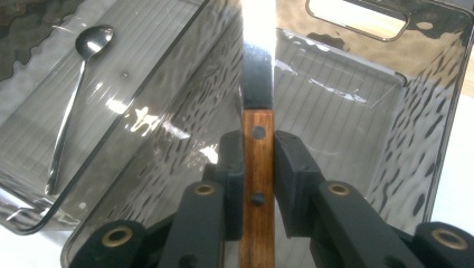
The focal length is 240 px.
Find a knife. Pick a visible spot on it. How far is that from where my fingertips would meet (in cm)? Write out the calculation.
Where the fingertips would meet: pixel (255, 148), depth ≈ 11.2 cm
Knife: pixel (258, 17), depth ≈ 9.1 cm
Ahead = object depth - fingertip depth = 9.1 - 11.2 = -2.1 cm
Right of the fingertips ≈ -0.1 cm
Down from the fingertips ≈ -5.0 cm
Straight-line distance = sqrt(ahead^2 + right^2 + down^2) = sqrt((-2.1)^2 + (-0.1)^2 + (-5.0)^2) = 5.4 cm
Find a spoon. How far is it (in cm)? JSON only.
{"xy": [94, 38], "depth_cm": 25.7}
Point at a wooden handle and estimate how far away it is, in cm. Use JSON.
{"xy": [257, 242], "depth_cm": 8.4}
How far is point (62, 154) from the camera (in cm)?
21.5
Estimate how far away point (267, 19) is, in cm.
9.1
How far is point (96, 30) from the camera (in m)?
0.26
